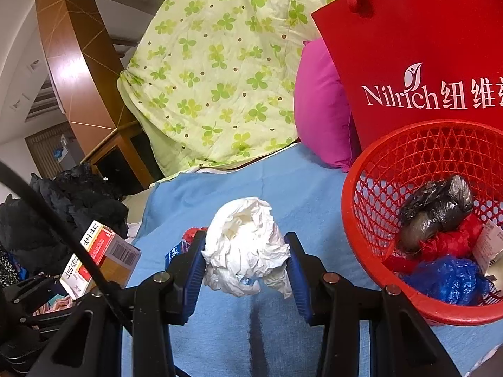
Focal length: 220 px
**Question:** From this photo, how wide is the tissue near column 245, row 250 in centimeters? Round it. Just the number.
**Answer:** 4

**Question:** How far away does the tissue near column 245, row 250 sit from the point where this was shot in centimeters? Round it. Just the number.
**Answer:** 10

